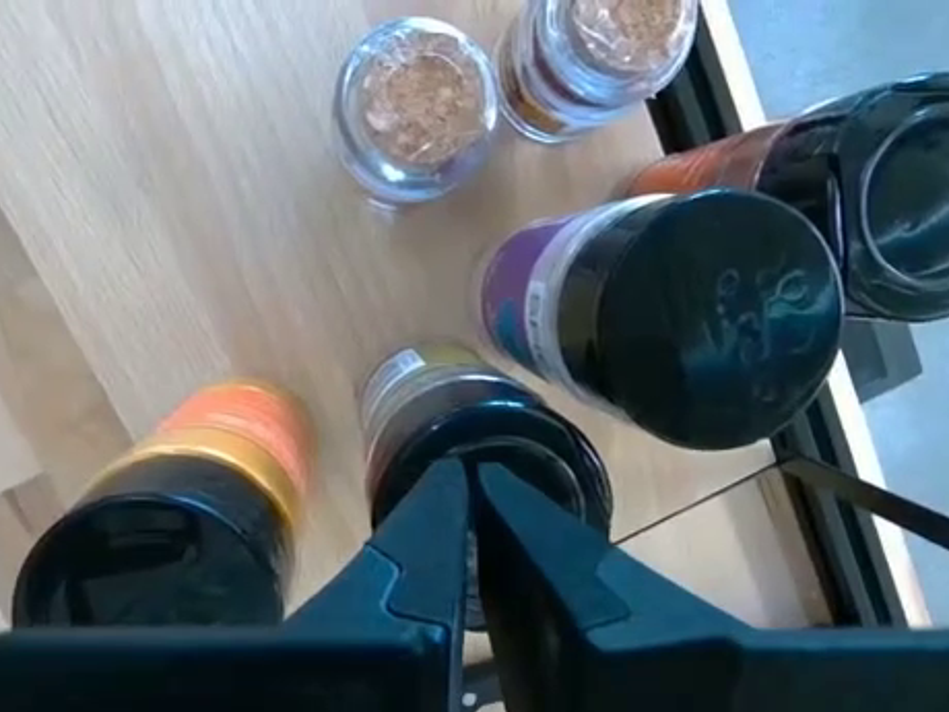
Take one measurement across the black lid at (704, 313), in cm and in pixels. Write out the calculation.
Actual size ≈ 4.0 cm
Endpoints: (631, 417), (781, 205)
Size in the image = sqrt((781 - 631)^2 + (417 - 205)^2) = 260 px
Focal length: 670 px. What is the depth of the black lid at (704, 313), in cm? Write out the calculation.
Distance from the camera = focal length * actual size / size in the image = 670 * 4.0 / 260 = 10.3 cm
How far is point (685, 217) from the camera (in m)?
0.10
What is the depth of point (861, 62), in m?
1.04
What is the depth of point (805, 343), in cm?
10.8
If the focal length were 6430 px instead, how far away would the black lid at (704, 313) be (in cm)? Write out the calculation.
Distance from the camera = focal length * actual size / size in the image = 6430 * 4.0 / 260 = 98.9 cm
